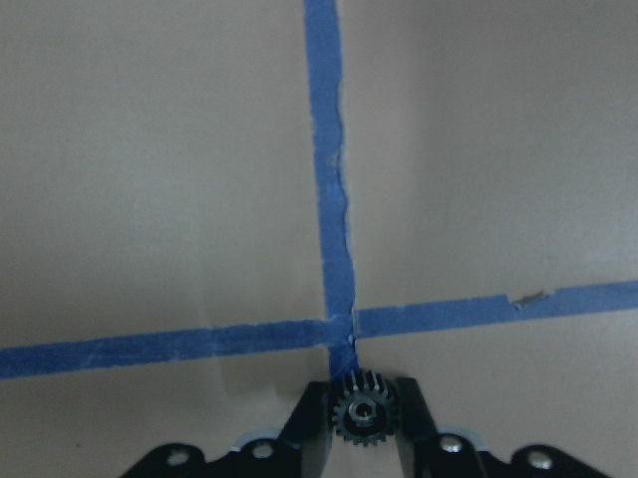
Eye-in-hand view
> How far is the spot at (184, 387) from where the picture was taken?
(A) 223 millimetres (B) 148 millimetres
B
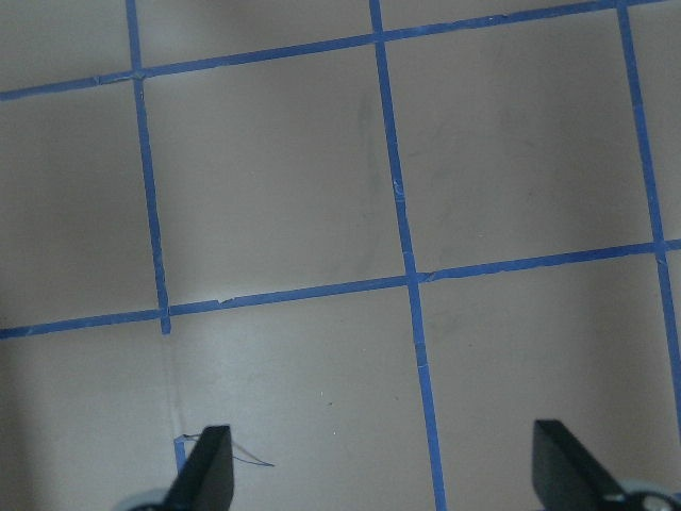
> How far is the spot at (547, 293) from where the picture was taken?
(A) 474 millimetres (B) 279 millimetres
A
